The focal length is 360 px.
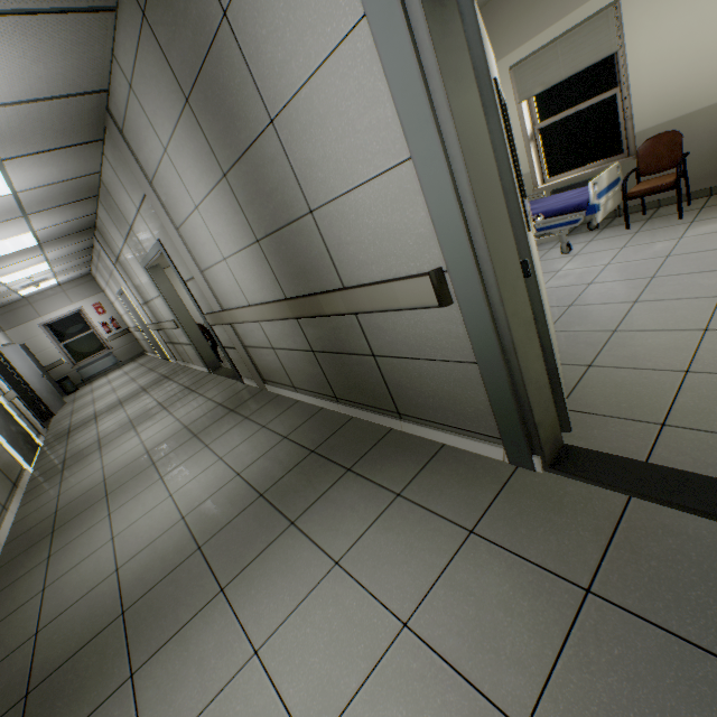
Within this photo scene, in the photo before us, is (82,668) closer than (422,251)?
No

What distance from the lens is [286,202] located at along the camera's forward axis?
7.27ft

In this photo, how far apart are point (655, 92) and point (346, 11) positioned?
5.08m

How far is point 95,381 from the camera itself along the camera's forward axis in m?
12.5

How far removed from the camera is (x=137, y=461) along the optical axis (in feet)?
14.0

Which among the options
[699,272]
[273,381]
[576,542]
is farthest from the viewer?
[273,381]

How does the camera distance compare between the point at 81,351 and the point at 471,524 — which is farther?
the point at 81,351

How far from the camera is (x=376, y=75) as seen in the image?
54.1 inches

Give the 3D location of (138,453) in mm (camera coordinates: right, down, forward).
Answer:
(-2754, 1184, 4484)

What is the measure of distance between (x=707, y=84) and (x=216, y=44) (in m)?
5.30

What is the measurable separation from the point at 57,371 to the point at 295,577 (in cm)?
1445

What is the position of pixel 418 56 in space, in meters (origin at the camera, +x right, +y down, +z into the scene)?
(0.20, -1.03, 1.22)

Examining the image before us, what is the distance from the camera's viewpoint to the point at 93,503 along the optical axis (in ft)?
12.1

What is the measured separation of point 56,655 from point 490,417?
282 cm

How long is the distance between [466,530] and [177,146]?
3385mm

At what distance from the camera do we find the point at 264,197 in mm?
2359

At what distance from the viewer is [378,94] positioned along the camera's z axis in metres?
1.41

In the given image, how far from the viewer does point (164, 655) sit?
178 cm

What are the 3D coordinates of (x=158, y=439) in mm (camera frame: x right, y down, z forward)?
(-2580, 1048, 4625)

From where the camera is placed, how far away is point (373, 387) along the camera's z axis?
8.73 ft

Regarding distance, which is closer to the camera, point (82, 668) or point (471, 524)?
point (471, 524)

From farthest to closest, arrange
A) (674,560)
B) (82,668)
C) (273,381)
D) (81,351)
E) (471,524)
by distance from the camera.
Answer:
1. (81,351)
2. (273,381)
3. (82,668)
4. (471,524)
5. (674,560)

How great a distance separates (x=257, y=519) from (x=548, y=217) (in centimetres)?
466
